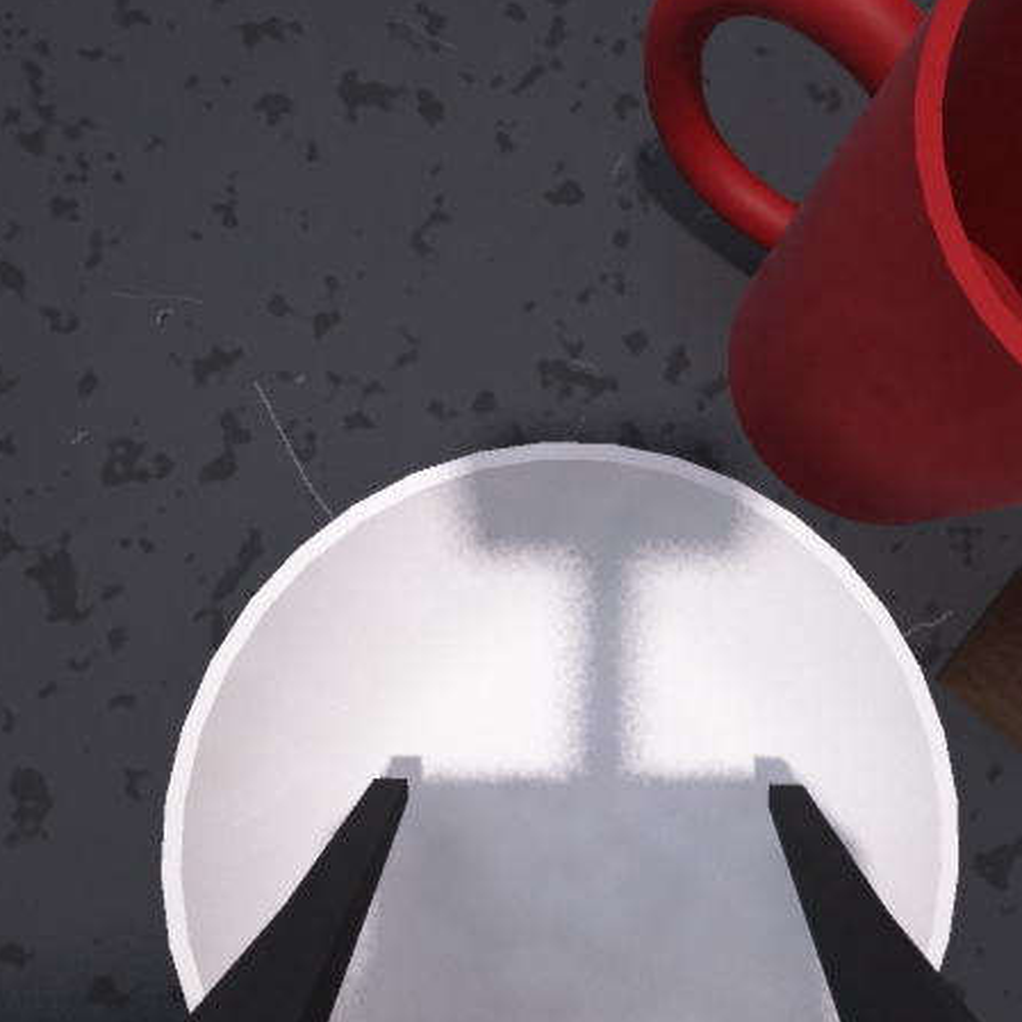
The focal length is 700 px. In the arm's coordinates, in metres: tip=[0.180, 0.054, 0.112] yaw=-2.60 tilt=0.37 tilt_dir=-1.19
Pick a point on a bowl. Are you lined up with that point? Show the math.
Bowl: pixel (565, 795)
Where the gripper would land: (584, 771)
Error right in the image ≈ -0.004 m
Error up in the image ≈ -0.005 m
Image right, in the arm's axes = (cos(yaw), sin(yaw)) = (cos(-2.60), sin(-2.60)) = (-0.857, -0.516)
Image up, in the arm's axes = (-sin(yaw), cos(yaw)) = (0.516, -0.857)
Move = error right × image right + error up × image up = -0.004 × (-0.857, -0.516) + (-0.005) × (0.516, -0.857) = (0.001, 0.006) m
Target = tip + move = (0.180, 0.054) + (0.001, 0.006) = (0.181, 0.060) m
Length of the move = √(0.001² + 0.006²) = 0.006 m
Lined up (within 0.02 m)? 0.006 < 0.02, so yes
